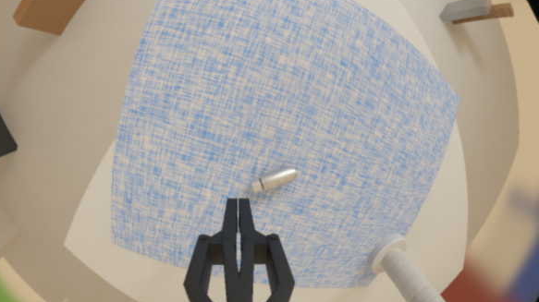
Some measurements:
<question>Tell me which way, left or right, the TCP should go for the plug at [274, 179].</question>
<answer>To center on the plug at [274, 179], the arm must translate right.</answer>
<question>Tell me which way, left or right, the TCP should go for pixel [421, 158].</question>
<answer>To center on pixel [421, 158], the arm must translate right.</answer>
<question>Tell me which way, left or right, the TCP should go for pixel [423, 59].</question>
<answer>To center on pixel [423, 59], the arm must translate right.</answer>
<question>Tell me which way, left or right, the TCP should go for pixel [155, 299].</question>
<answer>To center on pixel [155, 299], the arm must translate left.</answer>
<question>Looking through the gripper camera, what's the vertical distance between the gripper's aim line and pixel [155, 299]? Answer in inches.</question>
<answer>Seen from the wrist camera, pixel [155, 299] sits off the gripper axis vertically, at 10.6 in down.</answer>
